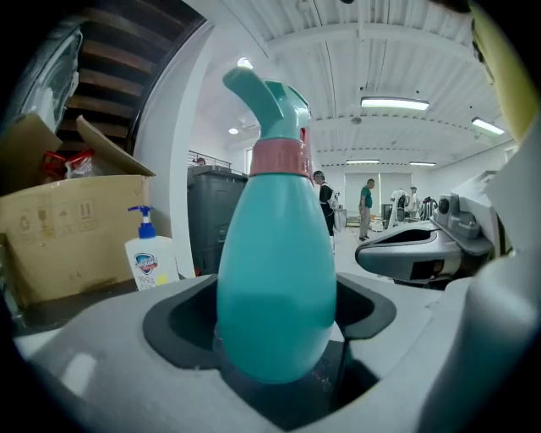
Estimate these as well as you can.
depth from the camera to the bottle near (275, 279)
0.063 m
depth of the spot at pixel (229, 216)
0.990 m
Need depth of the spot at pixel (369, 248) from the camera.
0.110 m
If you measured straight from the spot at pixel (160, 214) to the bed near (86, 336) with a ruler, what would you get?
no bed in this image
